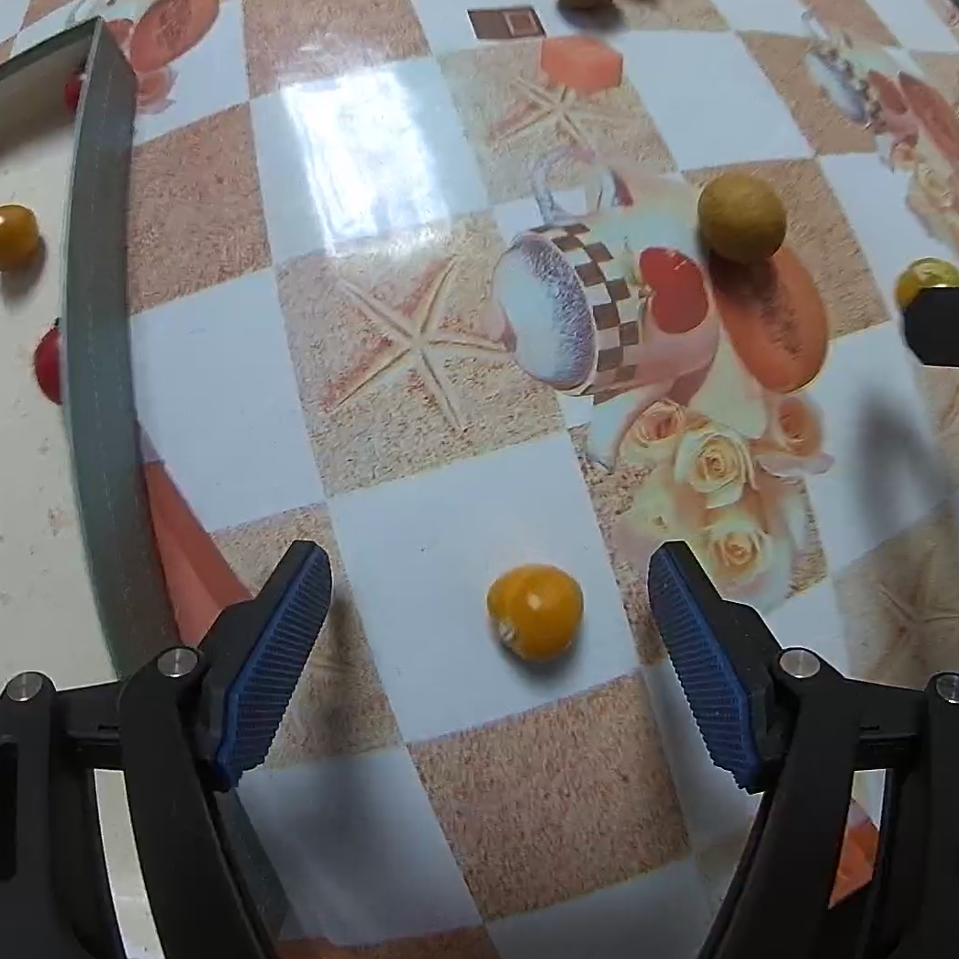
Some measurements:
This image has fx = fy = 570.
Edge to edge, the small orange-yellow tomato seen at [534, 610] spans 2.2 cm.
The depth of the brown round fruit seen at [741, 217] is 13.7 cm.
